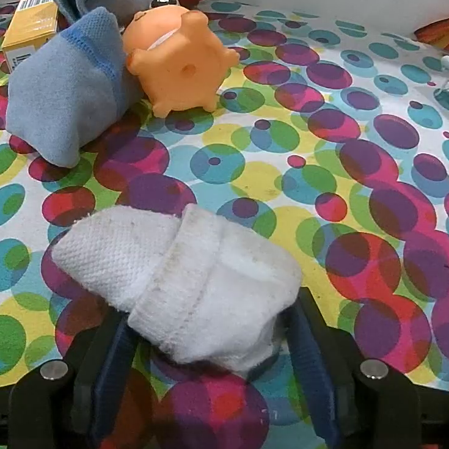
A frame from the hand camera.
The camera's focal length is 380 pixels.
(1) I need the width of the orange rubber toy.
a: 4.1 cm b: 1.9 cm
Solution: a: 4.1 cm
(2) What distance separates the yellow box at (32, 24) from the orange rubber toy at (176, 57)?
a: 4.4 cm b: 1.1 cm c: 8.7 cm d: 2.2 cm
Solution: c: 8.7 cm
